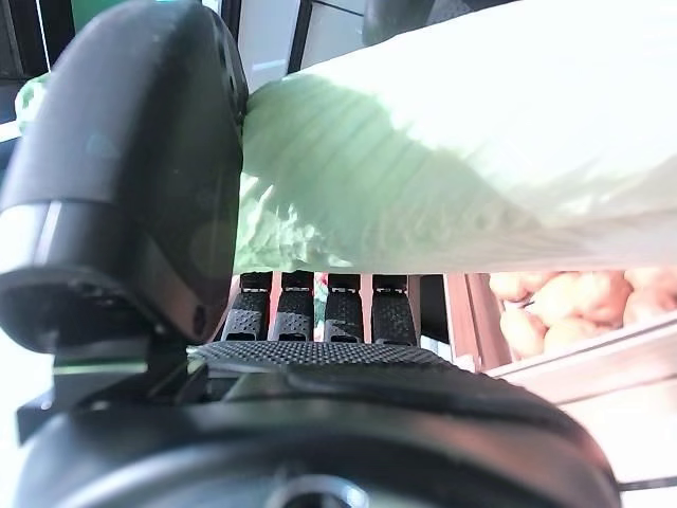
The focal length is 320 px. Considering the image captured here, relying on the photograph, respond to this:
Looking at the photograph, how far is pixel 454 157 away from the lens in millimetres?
79

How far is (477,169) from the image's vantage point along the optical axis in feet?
0.253

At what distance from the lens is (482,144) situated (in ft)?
0.254

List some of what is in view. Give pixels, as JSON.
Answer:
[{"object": "cabbage", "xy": [444, 159]}]

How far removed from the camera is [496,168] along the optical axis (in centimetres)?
7.6

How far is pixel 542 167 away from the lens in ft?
0.238
